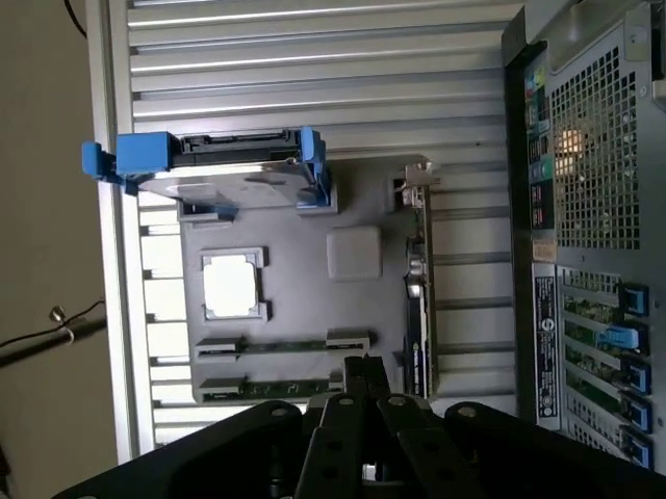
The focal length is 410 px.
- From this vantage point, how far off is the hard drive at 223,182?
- 23.1 cm
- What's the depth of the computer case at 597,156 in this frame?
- 24.1 cm
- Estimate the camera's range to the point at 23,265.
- 124.7 cm
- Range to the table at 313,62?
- 35.5 cm
